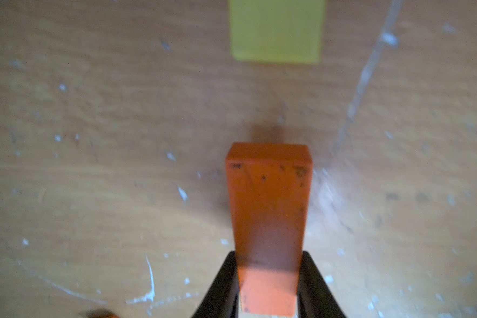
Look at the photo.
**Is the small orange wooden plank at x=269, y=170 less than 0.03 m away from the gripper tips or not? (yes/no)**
no

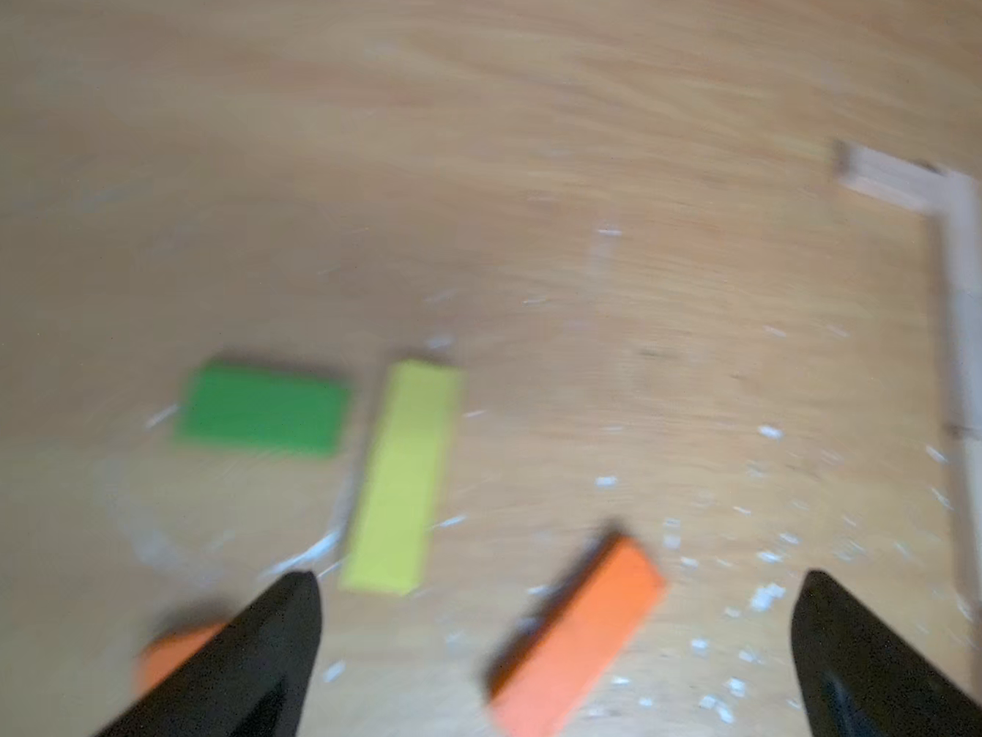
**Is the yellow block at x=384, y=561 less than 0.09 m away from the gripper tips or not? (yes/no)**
no

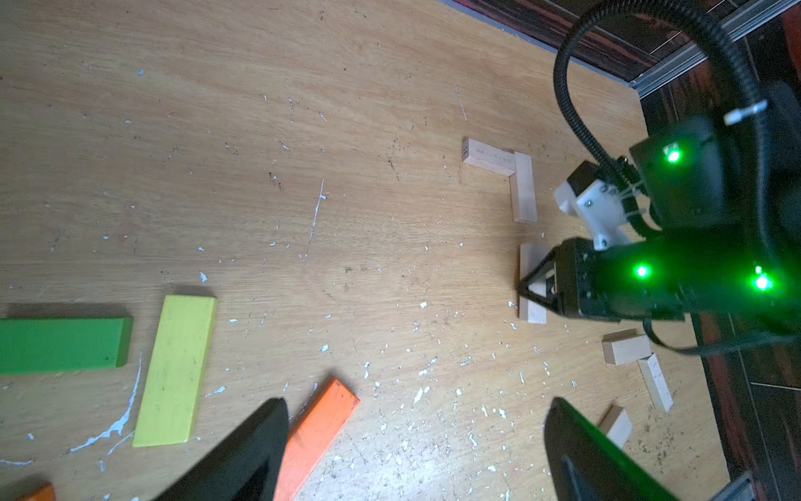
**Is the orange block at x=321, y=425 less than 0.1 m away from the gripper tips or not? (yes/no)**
no

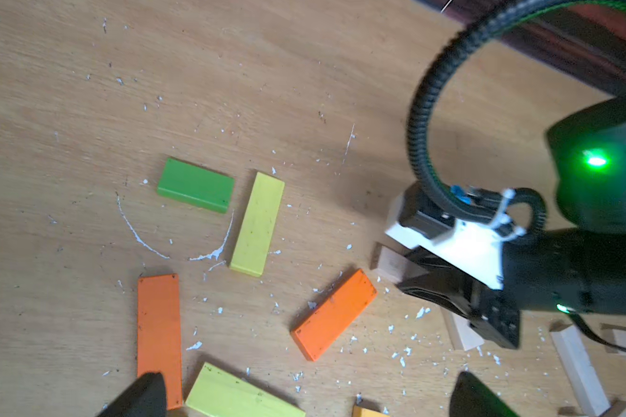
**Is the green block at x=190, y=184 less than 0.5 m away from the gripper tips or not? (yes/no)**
yes

